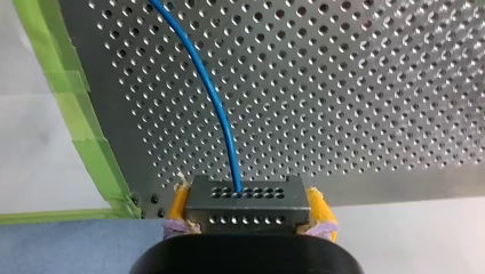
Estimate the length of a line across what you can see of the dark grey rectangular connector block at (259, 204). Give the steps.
True size ~ 4.4 cm
Opposite edges: (187, 204), (308, 204)
Apparent size = 308 - 187 = 121 px
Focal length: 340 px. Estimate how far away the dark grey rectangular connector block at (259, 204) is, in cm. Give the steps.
Distance = focal length * true size / apparent size = 340 * 4.4 / 121 = 12.4 cm
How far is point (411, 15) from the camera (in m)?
0.322
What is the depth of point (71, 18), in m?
0.328
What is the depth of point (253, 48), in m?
0.345
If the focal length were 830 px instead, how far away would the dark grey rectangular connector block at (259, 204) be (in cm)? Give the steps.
Distance = focal length * true size / apparent size = 830 * 4.4 / 121 = 30.2 cm
